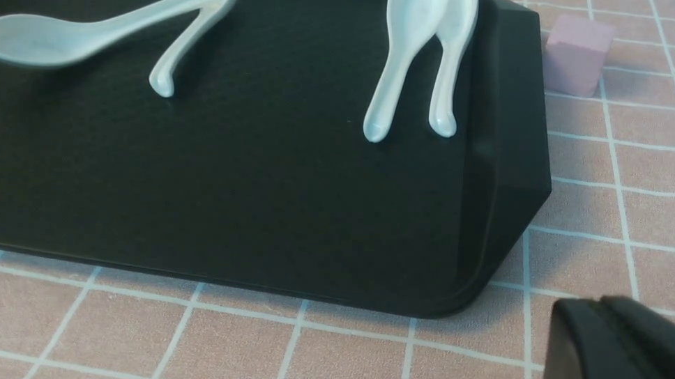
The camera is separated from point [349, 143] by 0.346 m.
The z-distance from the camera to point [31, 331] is 0.263 m.
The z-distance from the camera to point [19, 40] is 0.370 m.
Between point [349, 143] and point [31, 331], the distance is 0.179 m.
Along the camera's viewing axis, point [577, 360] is 0.099 m out.
